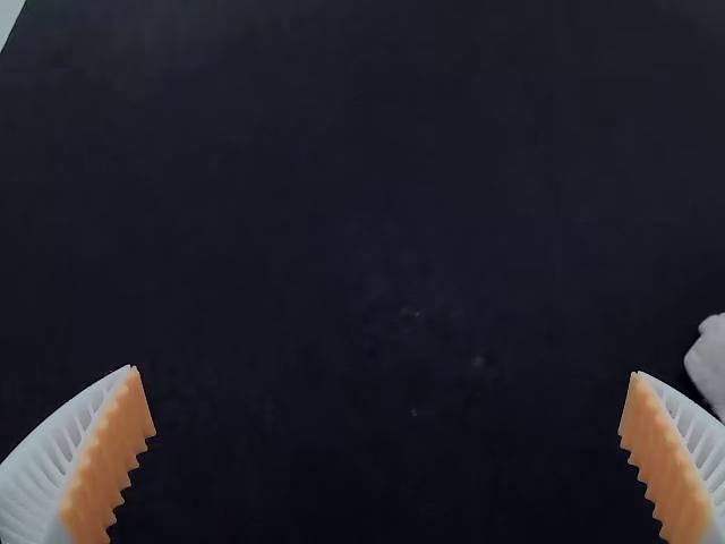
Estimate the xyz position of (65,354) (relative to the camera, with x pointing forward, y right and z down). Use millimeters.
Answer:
(250, -150, 33)

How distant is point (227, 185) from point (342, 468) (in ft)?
0.529

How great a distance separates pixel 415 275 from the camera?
0.284 m

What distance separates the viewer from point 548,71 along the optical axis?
38.8 centimetres

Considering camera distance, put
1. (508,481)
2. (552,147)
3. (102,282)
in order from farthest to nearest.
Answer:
(552,147) → (102,282) → (508,481)

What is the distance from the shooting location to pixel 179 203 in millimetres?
304

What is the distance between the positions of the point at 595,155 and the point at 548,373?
0.489ft

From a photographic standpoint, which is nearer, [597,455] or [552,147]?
[597,455]

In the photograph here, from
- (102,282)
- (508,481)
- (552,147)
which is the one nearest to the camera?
(508,481)

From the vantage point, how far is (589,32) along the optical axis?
430 mm

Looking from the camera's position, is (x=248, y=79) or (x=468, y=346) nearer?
(x=468, y=346)

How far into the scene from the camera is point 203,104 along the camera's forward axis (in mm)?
352

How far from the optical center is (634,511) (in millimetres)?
221

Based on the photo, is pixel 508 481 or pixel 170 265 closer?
pixel 508 481

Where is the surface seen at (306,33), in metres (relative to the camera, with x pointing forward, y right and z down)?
(0.401, -0.059, -0.174)

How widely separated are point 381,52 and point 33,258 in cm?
25.4

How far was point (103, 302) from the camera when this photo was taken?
0.268 meters

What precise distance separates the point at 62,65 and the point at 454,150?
0.304 meters

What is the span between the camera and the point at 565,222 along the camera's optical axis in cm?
30.8

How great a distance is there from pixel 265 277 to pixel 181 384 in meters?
0.064

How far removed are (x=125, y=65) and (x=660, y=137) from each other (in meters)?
0.367

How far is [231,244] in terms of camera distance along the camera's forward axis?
29.0 centimetres

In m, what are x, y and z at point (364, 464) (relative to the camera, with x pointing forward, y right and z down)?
(0.232, -0.010, 0.069)
